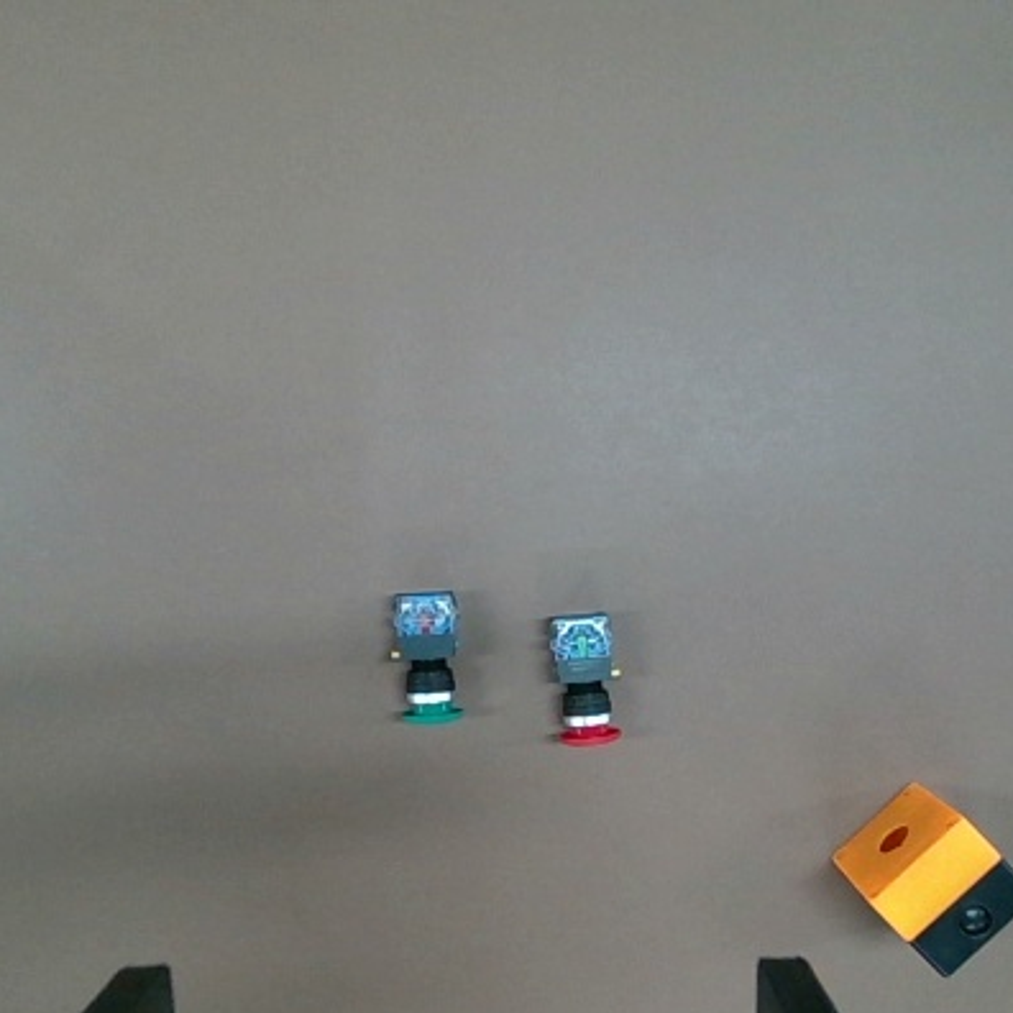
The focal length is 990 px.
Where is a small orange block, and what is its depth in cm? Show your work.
Location: (922, 855)
Edge pixels: (868, 902), (962, 815)
Size in the image = sqrt((962 - 868)^2 + (902 - 815)^2) = 128 px
True size: about 7.0 cm
Depth = focal length * true size / size in the image = 990 * 7.0 / 128 = 54.1 cm
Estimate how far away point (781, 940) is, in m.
0.629
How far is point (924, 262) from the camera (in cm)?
57.7
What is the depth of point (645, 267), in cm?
57.8
